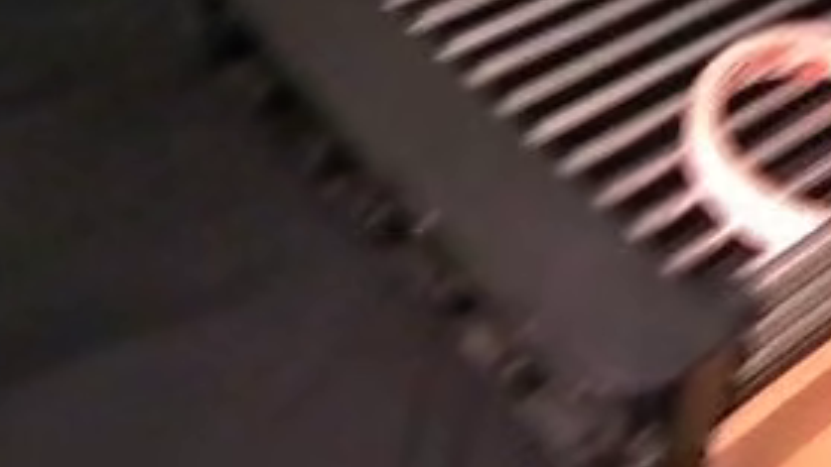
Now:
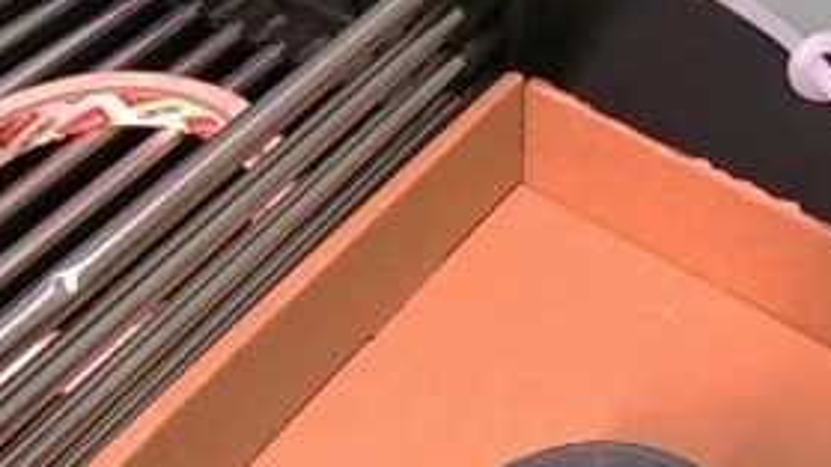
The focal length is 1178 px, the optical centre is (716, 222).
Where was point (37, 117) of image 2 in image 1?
[791, 47]
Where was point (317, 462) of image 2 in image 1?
out of view
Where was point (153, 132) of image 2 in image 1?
out of view
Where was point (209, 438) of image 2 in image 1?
out of view
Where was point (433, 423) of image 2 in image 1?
out of view
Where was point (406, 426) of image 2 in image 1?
out of view
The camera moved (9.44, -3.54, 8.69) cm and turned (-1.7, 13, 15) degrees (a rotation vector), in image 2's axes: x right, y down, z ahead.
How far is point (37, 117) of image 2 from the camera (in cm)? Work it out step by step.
In image 1: (791, 47)
Lens distortion: small
Corrected for the turn = (791, 47) rotated by (1.7, -13, -15) degrees = (471, 30)
Parallax in x = 471 − 37 = 434 px
Pixels from centre = 471 − 716 = -245 px
Depth = (focal length × move right − pixels from centre × move ahead) ÷ parallax = (1178 × 9.44 − (-245) × 8.69) ÷ 434 = (11120.32 − (-2129.05)) ÷ 434 = 13249.37 ÷ 434 = 30.5 cm
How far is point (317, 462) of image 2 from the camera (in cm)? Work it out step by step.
In image 1: out of view, so can't triangulate
Depth ≈ 27.0 cm
